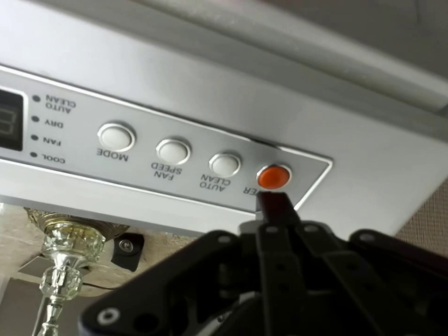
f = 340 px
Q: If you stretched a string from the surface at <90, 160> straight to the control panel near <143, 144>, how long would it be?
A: 2.6 centimeters
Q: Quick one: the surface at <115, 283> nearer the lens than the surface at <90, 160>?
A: no
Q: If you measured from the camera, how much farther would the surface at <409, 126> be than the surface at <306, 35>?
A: 2.7 centimeters
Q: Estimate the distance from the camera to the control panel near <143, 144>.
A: 15.1 centimeters
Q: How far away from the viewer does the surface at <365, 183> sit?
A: 18.2 centimeters
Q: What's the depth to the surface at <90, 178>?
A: 16.2 centimeters
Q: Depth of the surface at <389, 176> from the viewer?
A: 18.0 centimeters
